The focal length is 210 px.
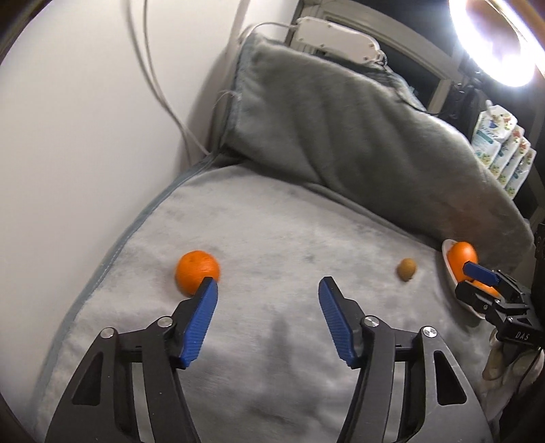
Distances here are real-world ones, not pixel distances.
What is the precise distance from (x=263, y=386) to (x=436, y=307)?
263 mm

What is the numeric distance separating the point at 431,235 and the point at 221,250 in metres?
0.371

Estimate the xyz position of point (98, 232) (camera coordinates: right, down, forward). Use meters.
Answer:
(-0.153, 0.006, 0.144)

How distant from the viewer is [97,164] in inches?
4.65

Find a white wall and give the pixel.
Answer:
(85, 119)

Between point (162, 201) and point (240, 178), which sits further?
point (240, 178)

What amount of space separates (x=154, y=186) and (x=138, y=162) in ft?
0.162

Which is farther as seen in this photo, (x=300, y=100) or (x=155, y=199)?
(x=300, y=100)

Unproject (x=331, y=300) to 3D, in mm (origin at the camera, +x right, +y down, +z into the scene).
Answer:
(31, 36, 94)

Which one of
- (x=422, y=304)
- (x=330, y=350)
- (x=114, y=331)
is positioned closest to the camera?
(x=114, y=331)

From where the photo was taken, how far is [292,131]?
0.908ft

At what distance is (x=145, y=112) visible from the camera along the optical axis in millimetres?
150

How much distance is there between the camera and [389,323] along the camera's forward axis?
7.25 inches

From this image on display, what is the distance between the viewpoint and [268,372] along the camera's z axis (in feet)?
0.420

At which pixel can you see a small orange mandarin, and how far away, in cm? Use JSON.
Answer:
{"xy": [197, 271], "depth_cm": 15.2}

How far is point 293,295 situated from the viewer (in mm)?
186

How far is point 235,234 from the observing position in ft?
0.721

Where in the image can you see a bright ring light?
[494,37]

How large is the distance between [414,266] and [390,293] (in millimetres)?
55

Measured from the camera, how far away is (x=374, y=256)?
25.1cm
